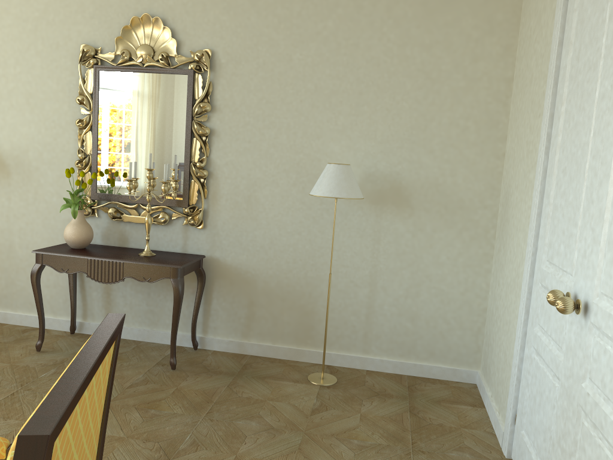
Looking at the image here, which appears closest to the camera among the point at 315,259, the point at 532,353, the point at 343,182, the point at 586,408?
the point at 586,408

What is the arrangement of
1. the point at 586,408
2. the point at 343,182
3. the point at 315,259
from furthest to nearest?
the point at 315,259 > the point at 343,182 > the point at 586,408

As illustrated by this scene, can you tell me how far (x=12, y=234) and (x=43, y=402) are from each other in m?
4.07

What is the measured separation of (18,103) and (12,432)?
2.69 metres

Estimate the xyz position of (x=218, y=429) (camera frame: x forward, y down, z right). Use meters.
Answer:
(3.03, 1.14, -0.50)

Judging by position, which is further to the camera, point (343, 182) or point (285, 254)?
point (285, 254)

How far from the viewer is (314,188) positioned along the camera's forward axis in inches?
142

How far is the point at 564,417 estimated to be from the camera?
2166mm

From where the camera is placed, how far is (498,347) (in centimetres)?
343

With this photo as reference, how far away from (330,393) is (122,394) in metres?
1.36

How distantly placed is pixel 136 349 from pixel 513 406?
277cm

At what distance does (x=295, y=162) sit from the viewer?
4006mm

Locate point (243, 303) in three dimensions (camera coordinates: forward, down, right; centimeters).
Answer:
(420, 58, -50)

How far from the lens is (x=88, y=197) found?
4.25 meters

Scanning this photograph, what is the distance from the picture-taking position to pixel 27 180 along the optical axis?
4.38 m

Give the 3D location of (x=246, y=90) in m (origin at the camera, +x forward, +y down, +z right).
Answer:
(4.01, -1.06, -0.45)

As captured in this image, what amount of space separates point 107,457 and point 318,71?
2.84 meters

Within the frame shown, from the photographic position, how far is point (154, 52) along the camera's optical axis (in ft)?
13.4

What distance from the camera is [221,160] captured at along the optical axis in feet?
13.5

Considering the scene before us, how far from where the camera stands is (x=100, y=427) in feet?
4.78

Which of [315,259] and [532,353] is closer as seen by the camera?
[532,353]

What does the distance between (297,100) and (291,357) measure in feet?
6.48

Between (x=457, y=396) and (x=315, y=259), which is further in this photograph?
(x=315, y=259)
